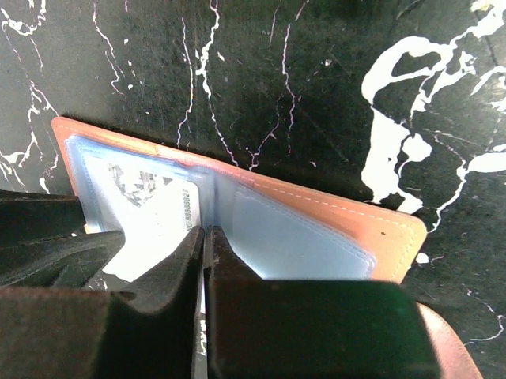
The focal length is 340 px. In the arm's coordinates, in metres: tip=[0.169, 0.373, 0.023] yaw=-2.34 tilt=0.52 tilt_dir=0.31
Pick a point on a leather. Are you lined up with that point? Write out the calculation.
Leather: at (387, 232)
Spot straight below the gripper: (212, 223)
Offset right in the picture ≈ 0.068 m
Offset up in the picture ≈ 0.024 m (measured in the arm's xy plane; from this camera angle, the point appears below the landing spot)
Picture right, in the arm's axes = (cos(yaw), sin(yaw)) = (cos(-2.34), sin(-2.34)) = (-0.696, -0.718)
Picture up, in the arm's axes = (-sin(yaw), cos(yaw)) = (0.718, -0.696)
Move = offset right · picture right + offset up · picture up = 0.068 · (-0.696, -0.718) + 0.024 · (0.718, -0.696) = (-0.030, -0.066) m
New position = tip + move = (0.169, 0.373) + (-0.030, -0.066) = (0.139, 0.307) m
Distance to move = √((-0.030)² + (-0.066)²) = 0.072 m
Lined up (within 0.02 m)? 0.072 ≥ 0.02, so no
